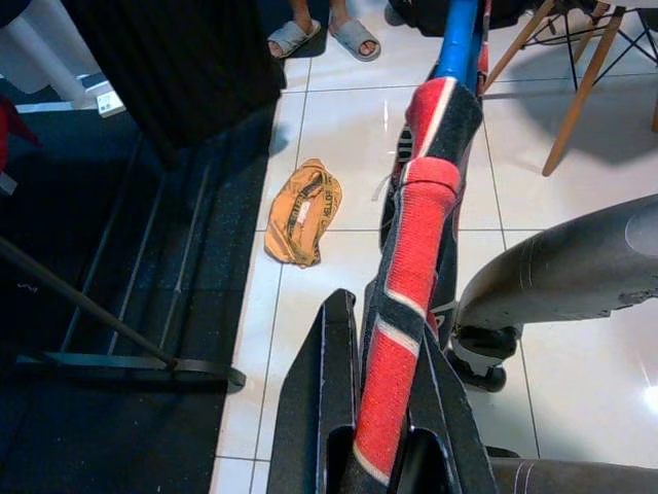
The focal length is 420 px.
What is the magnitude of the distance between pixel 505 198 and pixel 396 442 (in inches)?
43.98

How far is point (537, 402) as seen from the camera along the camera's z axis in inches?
32.81

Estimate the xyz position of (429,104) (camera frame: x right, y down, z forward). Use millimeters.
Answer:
(22, -31, 93)

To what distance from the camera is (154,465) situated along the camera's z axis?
85.2 centimetres

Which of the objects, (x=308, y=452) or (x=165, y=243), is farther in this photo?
(x=165, y=243)

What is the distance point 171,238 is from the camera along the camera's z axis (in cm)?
109.2

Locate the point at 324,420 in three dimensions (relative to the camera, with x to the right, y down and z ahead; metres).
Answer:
(-0.001, 0.028, 0.065)

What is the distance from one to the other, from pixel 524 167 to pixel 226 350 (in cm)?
90.3

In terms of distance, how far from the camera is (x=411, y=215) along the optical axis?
8.2cm

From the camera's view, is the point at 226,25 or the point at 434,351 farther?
the point at 226,25

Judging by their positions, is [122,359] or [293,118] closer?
[122,359]

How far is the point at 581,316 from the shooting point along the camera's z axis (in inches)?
16.08

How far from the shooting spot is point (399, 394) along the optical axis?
0.067 meters

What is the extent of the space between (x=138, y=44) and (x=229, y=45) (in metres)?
0.209

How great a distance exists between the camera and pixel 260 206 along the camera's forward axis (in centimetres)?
112.4

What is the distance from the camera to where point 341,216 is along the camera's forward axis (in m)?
1.097

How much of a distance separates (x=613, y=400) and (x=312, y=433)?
98.4 centimetres

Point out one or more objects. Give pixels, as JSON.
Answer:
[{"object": "tiled floor", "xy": [339, 134]}]
